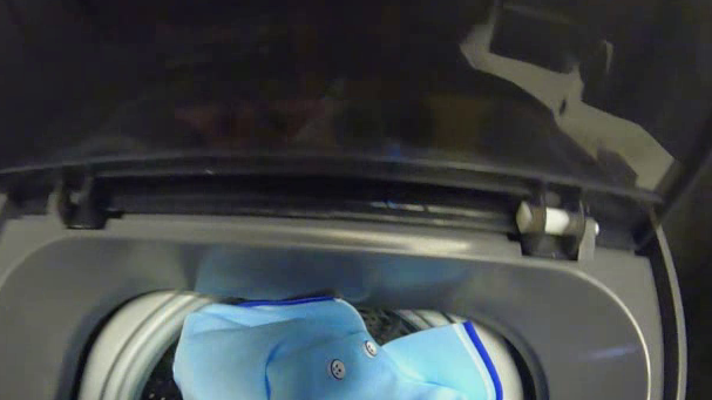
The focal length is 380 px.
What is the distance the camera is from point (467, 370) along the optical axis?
16.3cm

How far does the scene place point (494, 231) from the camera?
0.163m

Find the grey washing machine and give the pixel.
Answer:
(598, 365)

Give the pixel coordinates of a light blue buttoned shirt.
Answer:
(358, 388)

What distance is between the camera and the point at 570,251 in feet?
0.496

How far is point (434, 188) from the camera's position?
0.167m

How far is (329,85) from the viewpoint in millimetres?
130

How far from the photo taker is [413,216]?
16.6 cm

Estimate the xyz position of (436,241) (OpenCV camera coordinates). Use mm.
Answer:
(35, 19, 158)

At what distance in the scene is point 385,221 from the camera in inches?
6.54

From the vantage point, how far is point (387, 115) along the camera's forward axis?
0.140 m

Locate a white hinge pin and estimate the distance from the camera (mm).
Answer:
[555, 218], 149 mm

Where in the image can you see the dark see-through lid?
(299, 48)
